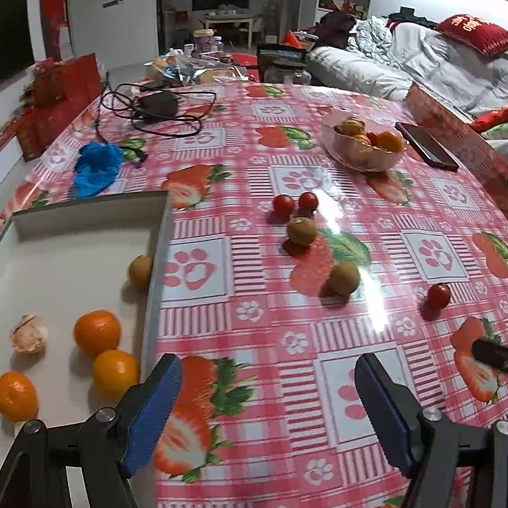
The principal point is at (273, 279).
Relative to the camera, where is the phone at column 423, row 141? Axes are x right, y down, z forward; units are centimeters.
[29.6, -27.3, 42.3]
